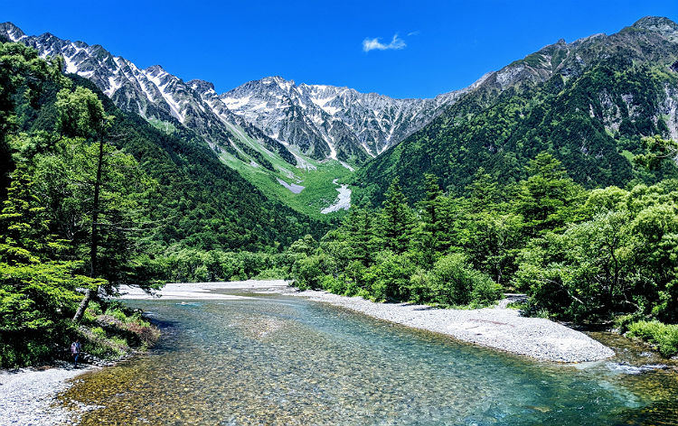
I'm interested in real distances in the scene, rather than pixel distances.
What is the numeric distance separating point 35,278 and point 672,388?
26.9 meters

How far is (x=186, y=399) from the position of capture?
13.1 m

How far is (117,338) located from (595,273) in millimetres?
32429

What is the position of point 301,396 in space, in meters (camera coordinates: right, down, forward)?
(-1.50, 7.36, 13.80)

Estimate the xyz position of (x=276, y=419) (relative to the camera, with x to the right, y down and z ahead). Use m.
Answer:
(-2.11, 6.93, 11.56)

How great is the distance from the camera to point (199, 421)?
11172mm

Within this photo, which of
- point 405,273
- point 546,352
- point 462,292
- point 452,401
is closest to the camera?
point 452,401

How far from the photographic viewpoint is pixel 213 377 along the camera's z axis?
15836 mm

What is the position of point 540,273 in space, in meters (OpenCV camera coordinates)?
(16.50, 5.00, 28.28)

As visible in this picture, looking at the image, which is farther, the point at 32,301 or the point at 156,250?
the point at 156,250

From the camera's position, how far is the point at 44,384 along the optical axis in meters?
13.4

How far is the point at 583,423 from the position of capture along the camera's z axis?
11.2 metres

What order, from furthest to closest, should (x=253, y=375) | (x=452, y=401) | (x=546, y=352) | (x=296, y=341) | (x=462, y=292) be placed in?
(x=462, y=292) > (x=296, y=341) > (x=546, y=352) > (x=253, y=375) > (x=452, y=401)

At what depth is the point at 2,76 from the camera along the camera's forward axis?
23.2 metres

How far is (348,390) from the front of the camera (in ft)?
47.8

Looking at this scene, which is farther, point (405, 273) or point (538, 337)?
point (405, 273)

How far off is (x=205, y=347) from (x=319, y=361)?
314 inches

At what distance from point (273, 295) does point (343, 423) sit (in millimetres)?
56317

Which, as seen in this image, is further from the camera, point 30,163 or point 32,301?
point 30,163

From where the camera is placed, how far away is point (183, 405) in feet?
41.0

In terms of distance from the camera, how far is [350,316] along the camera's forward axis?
36.9 m

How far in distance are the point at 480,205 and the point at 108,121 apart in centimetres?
5201

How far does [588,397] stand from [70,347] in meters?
23.0
